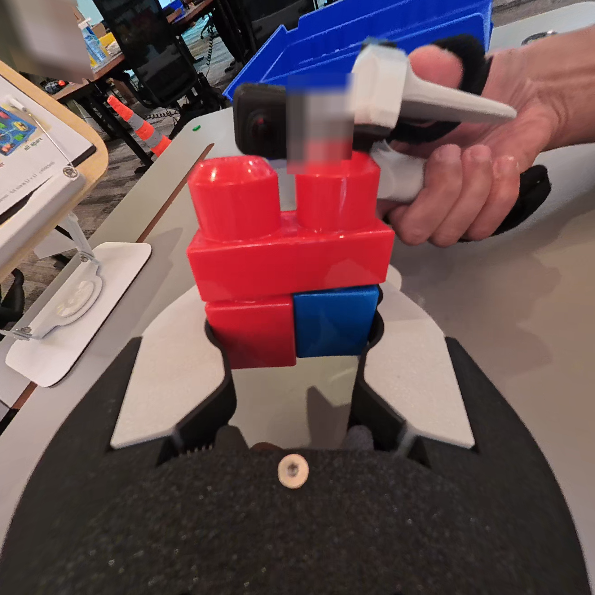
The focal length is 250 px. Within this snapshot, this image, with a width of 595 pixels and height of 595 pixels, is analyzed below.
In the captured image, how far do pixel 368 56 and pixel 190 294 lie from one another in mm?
106

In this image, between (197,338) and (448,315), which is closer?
(197,338)

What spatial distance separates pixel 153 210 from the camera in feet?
1.499

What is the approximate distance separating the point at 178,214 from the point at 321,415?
0.389m

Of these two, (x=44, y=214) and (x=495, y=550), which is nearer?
(x=495, y=550)

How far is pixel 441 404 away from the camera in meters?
0.065

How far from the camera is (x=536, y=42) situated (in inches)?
5.80

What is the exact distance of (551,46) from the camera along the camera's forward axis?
145 mm

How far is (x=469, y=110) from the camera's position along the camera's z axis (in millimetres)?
81

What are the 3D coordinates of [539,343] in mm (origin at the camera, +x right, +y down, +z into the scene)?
(157, 30, 161)

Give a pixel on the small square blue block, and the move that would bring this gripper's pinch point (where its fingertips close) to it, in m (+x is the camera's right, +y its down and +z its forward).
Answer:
[333,322], offset (0.015, 0.019, -0.048)

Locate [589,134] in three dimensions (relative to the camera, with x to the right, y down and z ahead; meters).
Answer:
(0.184, -0.103, 0.158)

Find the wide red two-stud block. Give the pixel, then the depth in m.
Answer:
[289,254], 0.077 m

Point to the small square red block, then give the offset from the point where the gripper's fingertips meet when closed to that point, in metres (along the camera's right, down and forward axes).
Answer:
(254, 331), offset (-0.015, 0.022, -0.050)

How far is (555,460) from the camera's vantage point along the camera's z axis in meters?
0.133

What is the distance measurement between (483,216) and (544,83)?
0.281 ft

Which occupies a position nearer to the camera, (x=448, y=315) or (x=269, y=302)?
(x=269, y=302)

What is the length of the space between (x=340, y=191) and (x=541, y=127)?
0.168 m

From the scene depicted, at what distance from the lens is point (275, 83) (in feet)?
0.942

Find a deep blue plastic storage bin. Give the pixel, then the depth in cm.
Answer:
[347, 36], 38.6 cm

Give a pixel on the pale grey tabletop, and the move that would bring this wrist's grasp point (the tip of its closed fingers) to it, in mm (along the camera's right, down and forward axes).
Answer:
[482,322], offset (134, 27, 36)

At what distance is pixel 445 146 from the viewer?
13.5 centimetres
